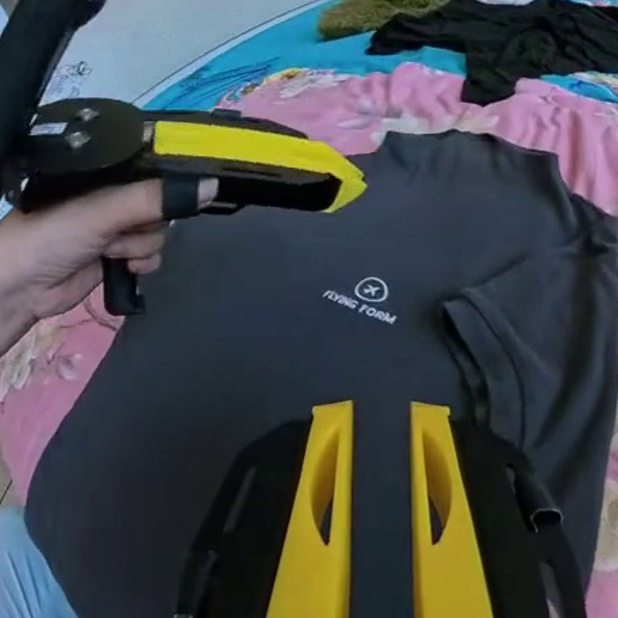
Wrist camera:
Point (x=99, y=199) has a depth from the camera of 15.2 cm.
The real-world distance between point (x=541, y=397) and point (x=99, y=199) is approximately 24.2 cm.
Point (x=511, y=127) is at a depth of 37.5 cm.
